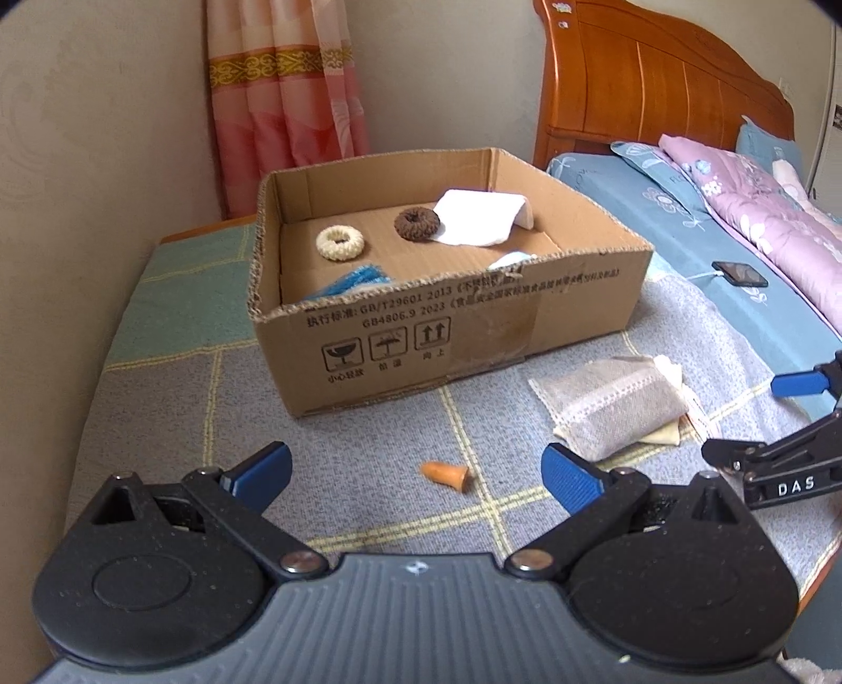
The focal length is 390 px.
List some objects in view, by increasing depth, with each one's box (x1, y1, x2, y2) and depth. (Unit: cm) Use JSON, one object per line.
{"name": "small orange object", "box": [420, 461, 470, 494], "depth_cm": 18.9}
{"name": "grey fabric pouch", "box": [529, 357, 687, 462], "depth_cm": 20.2}
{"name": "cardboard box", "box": [248, 148, 653, 416], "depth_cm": 20.4}
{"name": "brown ring-shaped toy", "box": [394, 206, 440, 242], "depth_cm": 33.6}
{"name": "white ring-shaped toy", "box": [316, 225, 365, 261], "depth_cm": 34.2}
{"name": "white paper", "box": [432, 189, 534, 246], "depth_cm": 34.4}
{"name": "black smartphone", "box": [711, 261, 769, 288], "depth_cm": 59.3}
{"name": "pink curtain", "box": [206, 0, 368, 217], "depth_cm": 62.3}
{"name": "blue pillow", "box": [610, 142, 709, 220], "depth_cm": 93.7}

